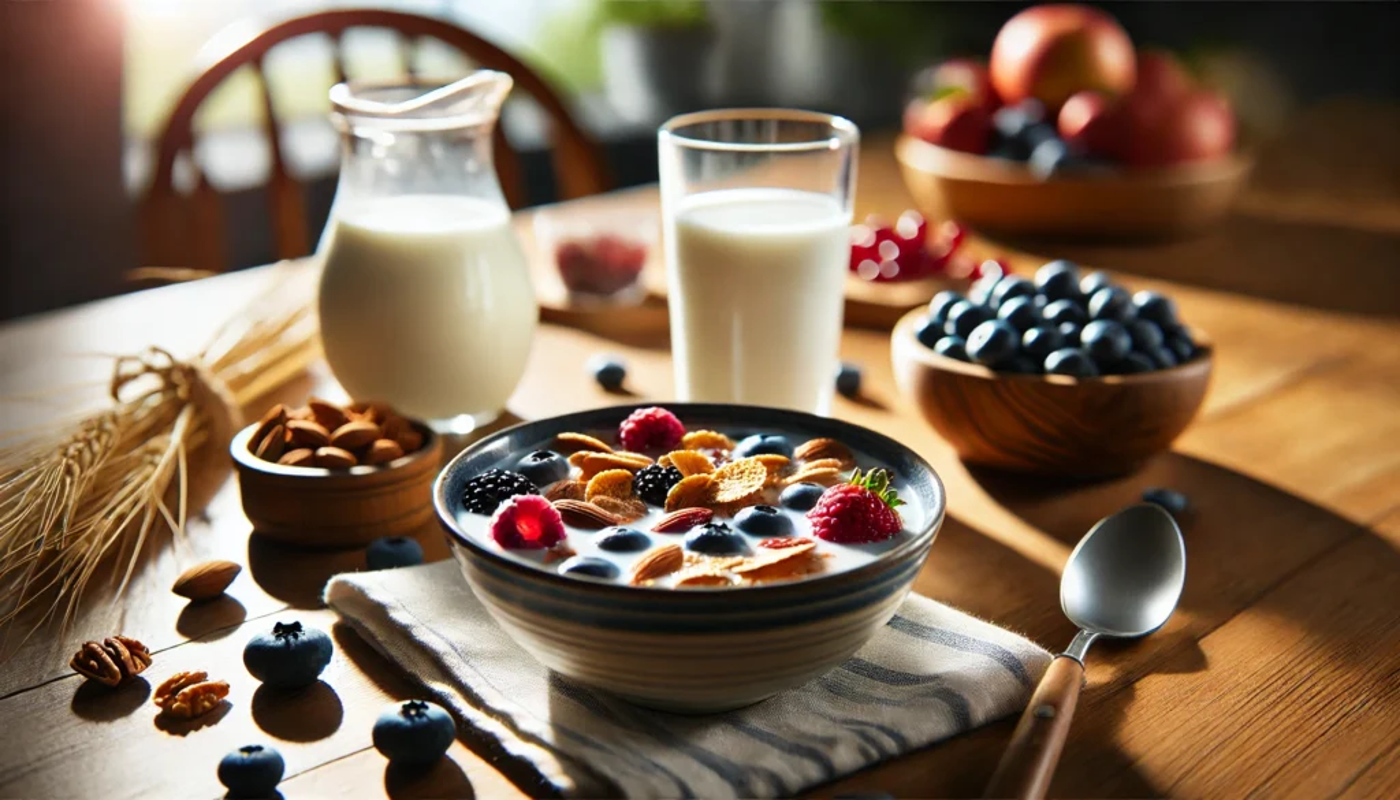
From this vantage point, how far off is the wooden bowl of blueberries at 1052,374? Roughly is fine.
88 cm
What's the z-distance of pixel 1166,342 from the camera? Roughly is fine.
90 cm
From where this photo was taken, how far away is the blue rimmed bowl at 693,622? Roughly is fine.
67 cm
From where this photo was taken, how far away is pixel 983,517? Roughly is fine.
86 cm
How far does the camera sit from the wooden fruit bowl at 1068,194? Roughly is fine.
125 cm
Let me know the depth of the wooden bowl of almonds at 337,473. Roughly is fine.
82 cm
